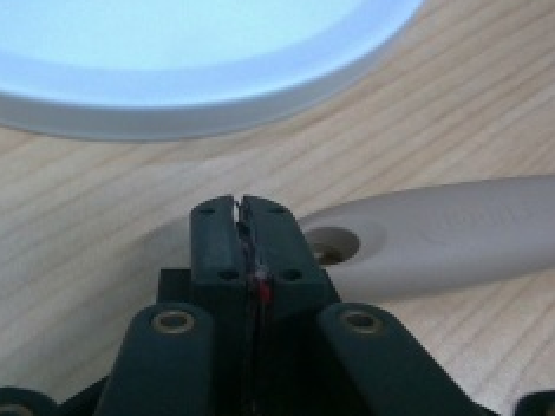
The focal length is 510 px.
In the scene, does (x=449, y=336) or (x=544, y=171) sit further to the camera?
(x=544, y=171)

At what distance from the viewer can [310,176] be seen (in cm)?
13.1

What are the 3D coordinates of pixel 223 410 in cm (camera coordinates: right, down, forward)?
(-0.8, 3.1, 7.6)

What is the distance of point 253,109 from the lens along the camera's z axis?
0.415 ft

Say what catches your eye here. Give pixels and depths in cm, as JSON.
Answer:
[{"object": "spoon handle", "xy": [504, 228], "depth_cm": 11.9}]

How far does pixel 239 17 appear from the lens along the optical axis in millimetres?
134

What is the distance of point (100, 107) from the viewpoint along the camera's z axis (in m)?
0.110

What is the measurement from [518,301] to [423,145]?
0.148ft

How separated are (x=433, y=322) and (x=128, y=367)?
82 millimetres

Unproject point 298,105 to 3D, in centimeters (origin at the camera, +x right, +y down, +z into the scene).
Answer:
(0.5, -2.6, 13.6)

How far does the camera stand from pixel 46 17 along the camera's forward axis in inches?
4.61

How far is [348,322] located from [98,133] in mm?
76

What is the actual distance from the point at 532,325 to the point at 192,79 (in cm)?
9.8

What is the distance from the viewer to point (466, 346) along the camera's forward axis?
0.399 feet

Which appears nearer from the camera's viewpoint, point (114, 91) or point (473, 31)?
point (114, 91)

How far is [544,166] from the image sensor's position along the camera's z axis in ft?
0.504

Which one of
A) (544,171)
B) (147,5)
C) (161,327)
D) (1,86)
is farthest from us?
(544,171)

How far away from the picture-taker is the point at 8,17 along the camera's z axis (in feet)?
0.373
